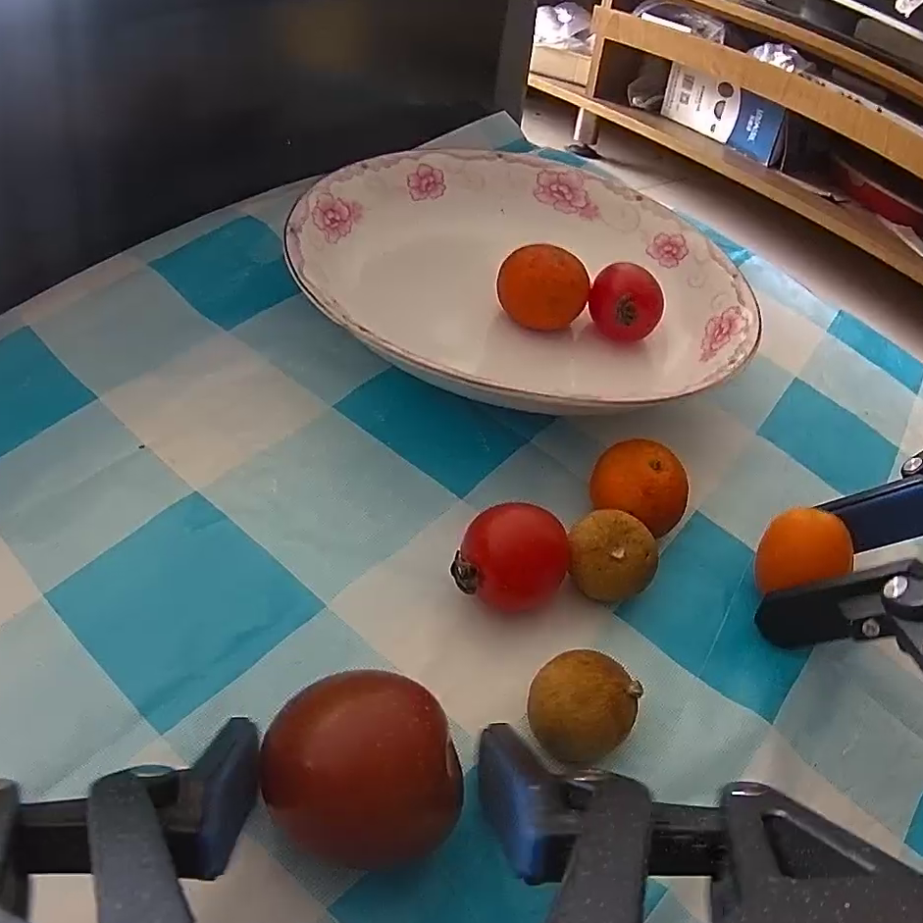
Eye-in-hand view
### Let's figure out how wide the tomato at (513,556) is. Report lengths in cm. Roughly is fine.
Approximately 3cm.

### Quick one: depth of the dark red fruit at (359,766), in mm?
Approximately 127mm.

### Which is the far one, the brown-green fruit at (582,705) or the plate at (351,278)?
The plate.

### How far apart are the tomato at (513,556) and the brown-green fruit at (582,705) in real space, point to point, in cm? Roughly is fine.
Approximately 4cm.

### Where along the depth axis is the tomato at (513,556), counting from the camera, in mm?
Approximately 182mm.

